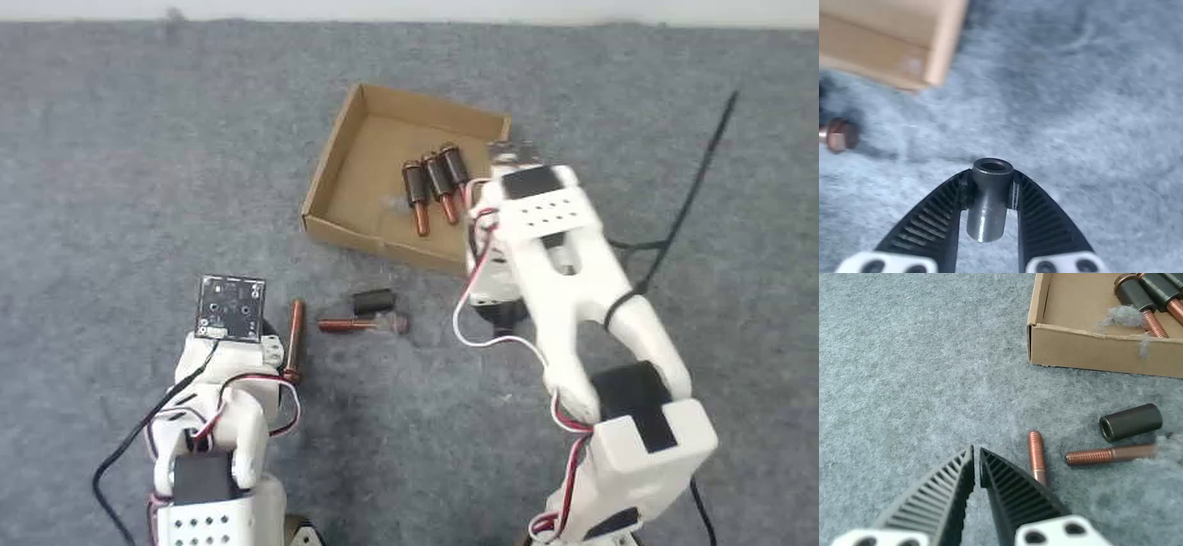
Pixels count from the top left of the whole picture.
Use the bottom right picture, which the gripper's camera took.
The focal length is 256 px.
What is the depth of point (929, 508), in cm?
8.6
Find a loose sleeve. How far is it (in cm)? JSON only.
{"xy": [1131, 421], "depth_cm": 15.7}
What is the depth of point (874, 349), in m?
0.24
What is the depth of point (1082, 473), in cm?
16.0
